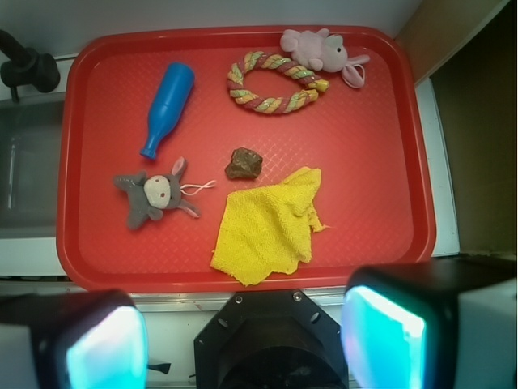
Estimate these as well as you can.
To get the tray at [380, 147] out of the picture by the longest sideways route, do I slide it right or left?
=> left
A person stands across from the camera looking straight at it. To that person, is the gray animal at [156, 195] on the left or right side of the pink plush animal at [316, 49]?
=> right
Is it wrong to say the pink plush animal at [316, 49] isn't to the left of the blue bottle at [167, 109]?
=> no
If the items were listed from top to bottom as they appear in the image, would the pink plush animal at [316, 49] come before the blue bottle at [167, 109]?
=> yes
